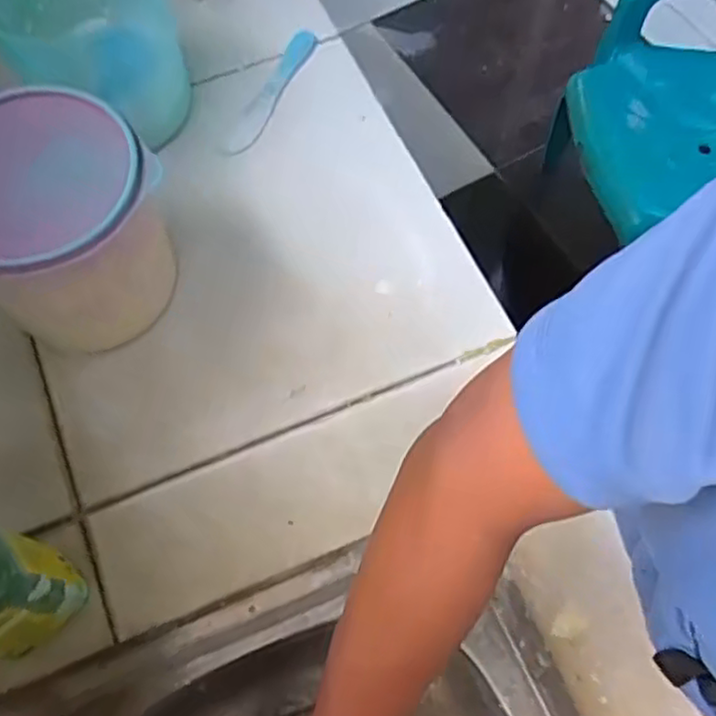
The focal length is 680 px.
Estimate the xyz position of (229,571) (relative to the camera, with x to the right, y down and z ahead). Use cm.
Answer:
(-10.2, 16.9, 52.9)

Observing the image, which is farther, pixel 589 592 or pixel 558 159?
pixel 558 159

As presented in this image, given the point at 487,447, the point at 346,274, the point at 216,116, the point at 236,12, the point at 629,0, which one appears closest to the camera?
the point at 487,447

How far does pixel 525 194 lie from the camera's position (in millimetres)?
1743

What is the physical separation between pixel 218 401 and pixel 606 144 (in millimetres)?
1079

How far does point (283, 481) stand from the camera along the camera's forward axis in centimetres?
55.4

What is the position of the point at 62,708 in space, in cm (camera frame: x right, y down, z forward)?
(-21.8, 25.8, 48.6)

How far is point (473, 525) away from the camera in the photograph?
297 mm

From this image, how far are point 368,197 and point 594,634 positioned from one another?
0.42 m

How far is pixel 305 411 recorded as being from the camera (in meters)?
0.59

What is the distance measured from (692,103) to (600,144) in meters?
0.21

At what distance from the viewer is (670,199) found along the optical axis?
1374 mm

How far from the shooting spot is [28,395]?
56.5 centimetres

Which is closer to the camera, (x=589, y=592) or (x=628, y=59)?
(x=589, y=592)

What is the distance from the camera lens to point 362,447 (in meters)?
0.56

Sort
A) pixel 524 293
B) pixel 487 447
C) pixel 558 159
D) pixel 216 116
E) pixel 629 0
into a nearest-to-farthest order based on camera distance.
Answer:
pixel 487 447
pixel 216 116
pixel 629 0
pixel 558 159
pixel 524 293

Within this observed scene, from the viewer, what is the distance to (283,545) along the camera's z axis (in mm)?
537

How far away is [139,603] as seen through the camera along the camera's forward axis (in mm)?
519

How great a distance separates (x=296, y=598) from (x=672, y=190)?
1.19 m

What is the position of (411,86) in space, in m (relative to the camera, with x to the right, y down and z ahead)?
(0.131, -0.681, 1.758)

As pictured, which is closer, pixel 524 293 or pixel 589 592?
pixel 589 592

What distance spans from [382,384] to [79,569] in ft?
0.94

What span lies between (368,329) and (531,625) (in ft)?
0.90
